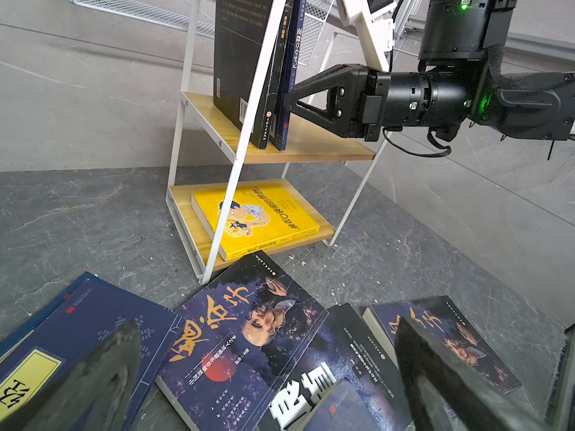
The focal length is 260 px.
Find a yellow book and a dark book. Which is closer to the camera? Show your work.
Yellow book: pixel (269, 221), depth ≈ 47.3 cm
Dark book: pixel (254, 318), depth ≈ 33.8 cm
Compare the depths: 33.8 < 47.3
Answer: dark book
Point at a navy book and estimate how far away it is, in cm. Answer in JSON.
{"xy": [98, 307], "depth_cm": 29.6}
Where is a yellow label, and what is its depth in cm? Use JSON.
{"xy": [29, 376], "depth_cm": 23.8}
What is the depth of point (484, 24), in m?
0.245
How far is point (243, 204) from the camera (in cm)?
48.6
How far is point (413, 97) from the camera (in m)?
0.270
